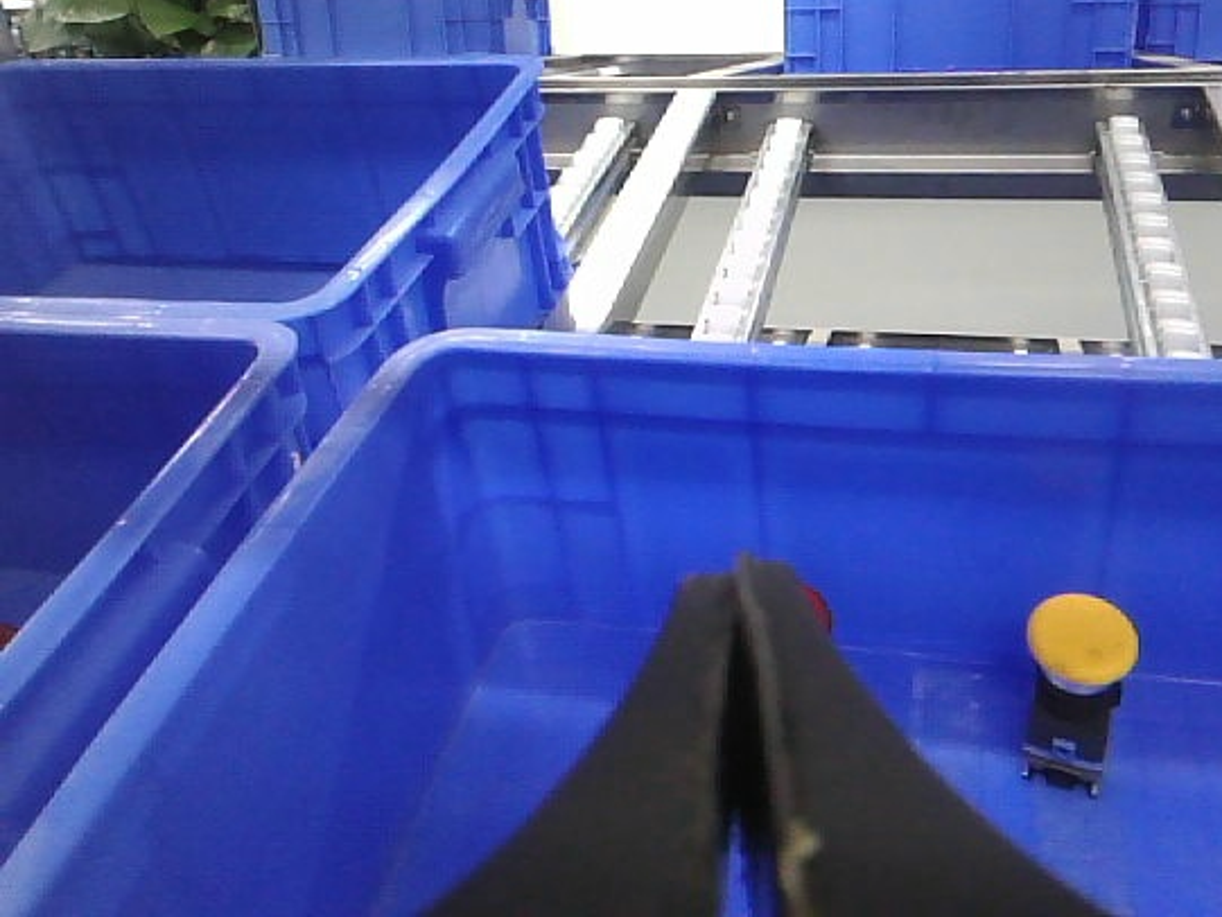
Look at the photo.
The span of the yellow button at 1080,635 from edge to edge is 3.8 centimeters.
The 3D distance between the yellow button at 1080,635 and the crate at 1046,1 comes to 113.2 centimeters.
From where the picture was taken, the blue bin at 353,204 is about 81.9 centimeters away.
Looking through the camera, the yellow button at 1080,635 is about 40.8 centimeters away.
